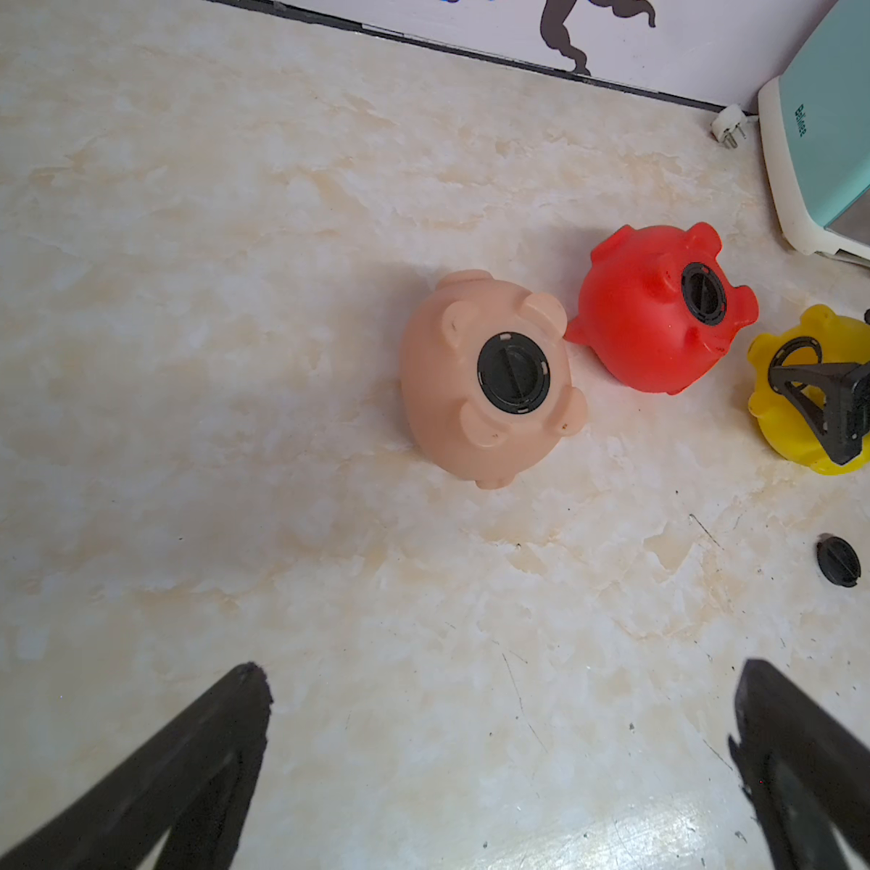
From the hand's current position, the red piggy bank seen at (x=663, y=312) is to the right.
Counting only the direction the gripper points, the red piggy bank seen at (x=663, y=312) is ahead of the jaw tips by 253 millimetres.
